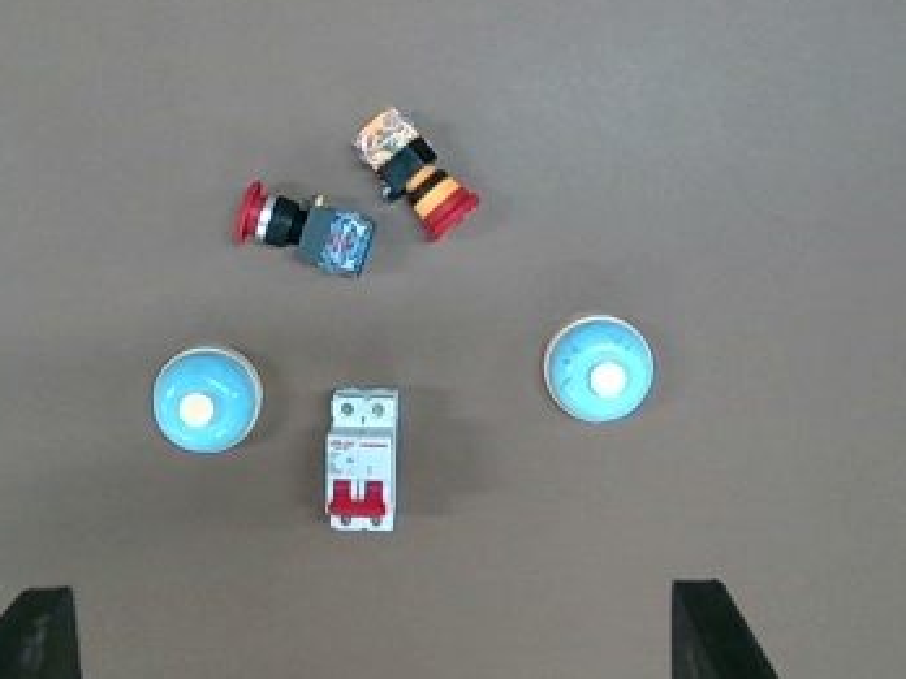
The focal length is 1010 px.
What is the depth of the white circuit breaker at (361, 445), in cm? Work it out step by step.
Real size ≈ 7.9 cm
Endpoints: (359, 532), (363, 389)
Size in pixels = √((363 − 359)² + (532 − 389)²) = 143 px
Distance from the camera = focal length × real size ÷ size in pixels = 1010 × 7.9 ÷ 143 = 55.8 cm
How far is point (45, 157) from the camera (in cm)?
61.0
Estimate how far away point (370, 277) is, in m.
0.61
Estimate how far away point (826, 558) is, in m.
0.61
